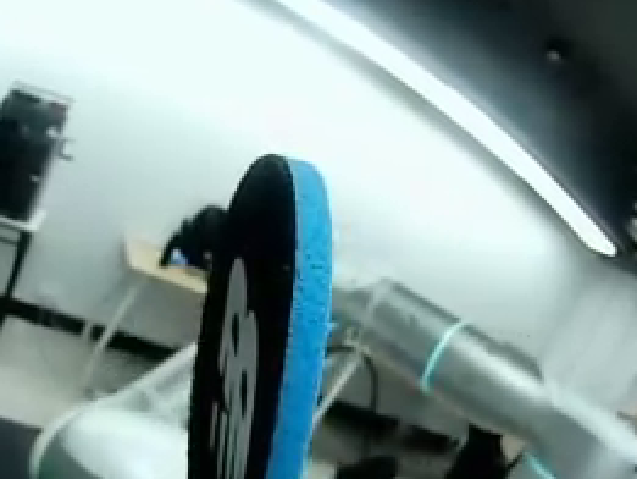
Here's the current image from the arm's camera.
[INFO] distance camera to the spot at (86, 113): 9 ft
[INFO] the spot at (79, 76) → the spot at (32, 255) length: 4 ft
[INFO] the spot at (242, 8) to the spot at (560, 455) dist: 10 ft
[INFO] range to the spot at (328, 460): 10 ft
[INFO] the spot at (32, 255) depth: 9 ft
[INFO] farther of the spot at (560, 455) and the spot at (242, 8): the spot at (242, 8)
[INFO] nearer the camera, the spot at (79, 76) or the spot at (294, 64): the spot at (79, 76)
